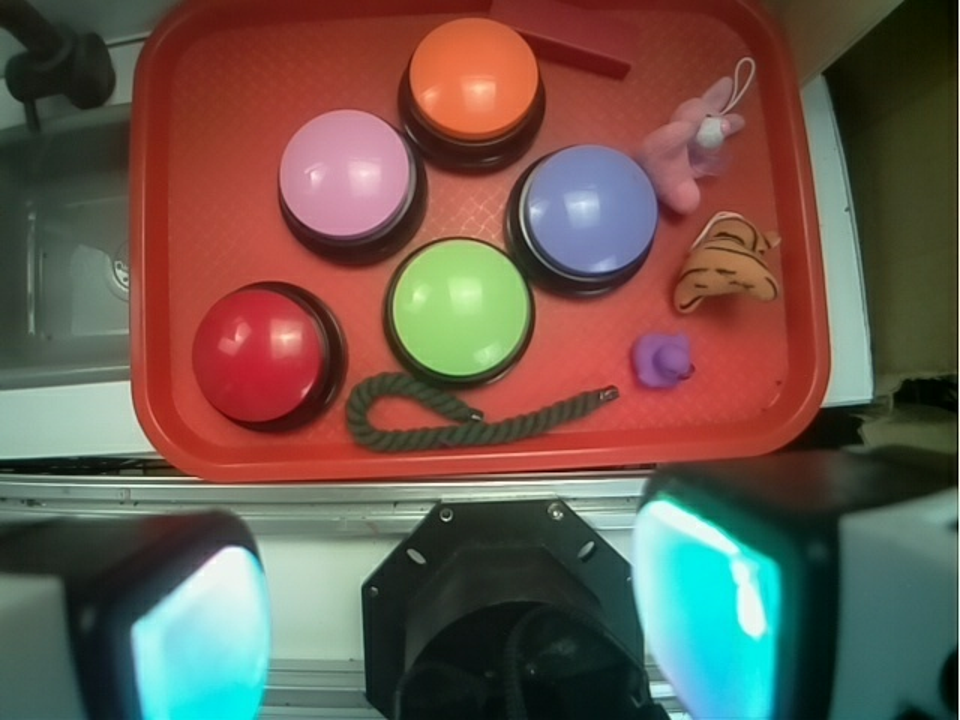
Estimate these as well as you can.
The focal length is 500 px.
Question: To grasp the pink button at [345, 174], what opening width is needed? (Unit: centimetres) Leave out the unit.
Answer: 7.4

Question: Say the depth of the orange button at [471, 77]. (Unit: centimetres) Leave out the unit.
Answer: 26.5

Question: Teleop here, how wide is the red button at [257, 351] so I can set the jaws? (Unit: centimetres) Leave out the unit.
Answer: 7.2

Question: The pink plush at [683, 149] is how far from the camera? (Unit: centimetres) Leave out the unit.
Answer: 26.8

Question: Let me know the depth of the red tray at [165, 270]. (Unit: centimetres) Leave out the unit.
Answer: 29.0

